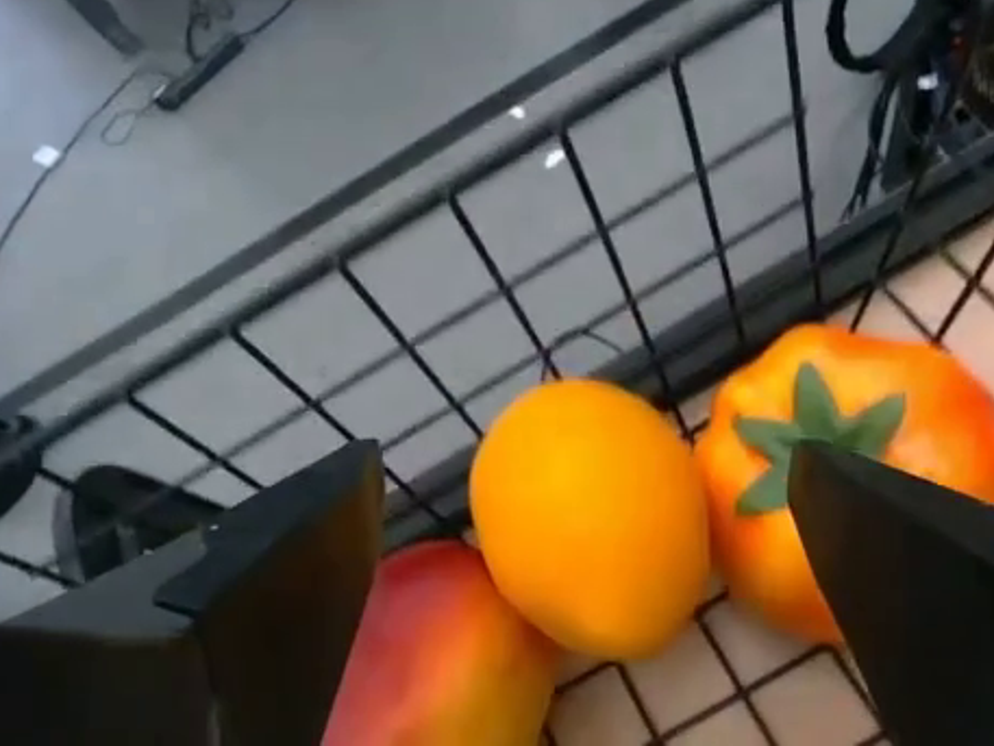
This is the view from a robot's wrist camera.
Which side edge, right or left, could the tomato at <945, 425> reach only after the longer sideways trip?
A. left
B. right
A
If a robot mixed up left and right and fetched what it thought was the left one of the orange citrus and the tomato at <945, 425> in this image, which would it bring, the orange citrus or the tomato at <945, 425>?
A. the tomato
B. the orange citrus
A
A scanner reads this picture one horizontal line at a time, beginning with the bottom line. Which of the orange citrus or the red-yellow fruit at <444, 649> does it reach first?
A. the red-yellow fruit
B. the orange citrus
A
